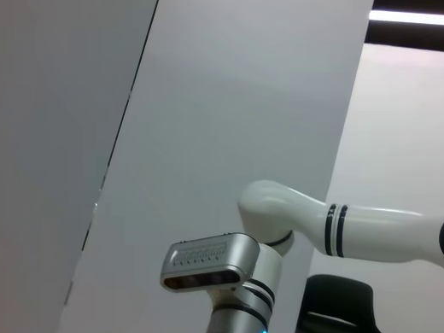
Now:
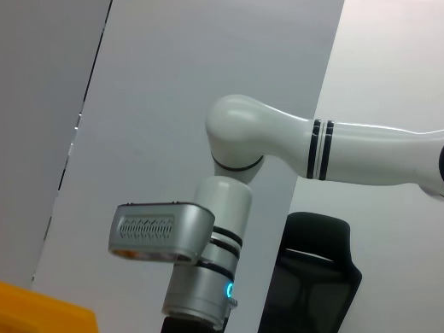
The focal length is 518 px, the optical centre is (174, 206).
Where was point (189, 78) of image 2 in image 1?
[208, 148]
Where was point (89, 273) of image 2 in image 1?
out of view
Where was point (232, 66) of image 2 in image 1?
[249, 136]
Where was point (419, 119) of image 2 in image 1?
[439, 182]
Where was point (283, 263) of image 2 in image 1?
[306, 327]
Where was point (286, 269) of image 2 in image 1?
out of view
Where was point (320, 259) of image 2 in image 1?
[343, 323]
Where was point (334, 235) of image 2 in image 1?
[357, 299]
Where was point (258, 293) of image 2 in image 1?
out of view
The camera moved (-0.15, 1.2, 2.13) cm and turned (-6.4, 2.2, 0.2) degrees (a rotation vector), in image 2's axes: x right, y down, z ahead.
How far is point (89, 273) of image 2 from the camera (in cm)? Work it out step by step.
Same point in image 1: out of view, so can't triangulate
Estimated depth ≈ 90.9 cm
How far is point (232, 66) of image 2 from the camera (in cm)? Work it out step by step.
Same point in image 1: (249, 136)
Lens distortion: small
With the camera's turn undone = (249, 136) rotated by (6.4, -2.2, -0.2) degrees = (230, 76)
Parallax in y = 76 − 66 = 10 px
Pixels from centre = 76 − 206 = -130 px
Depth = (focal length × move down − pixels from centre × move ahead) / parallax = (518 × 1.2 − (-130) × 2.13) / 10 = (621.6 − (-276.9)) / 10 = 898.5 / 10 = 89.8 cm
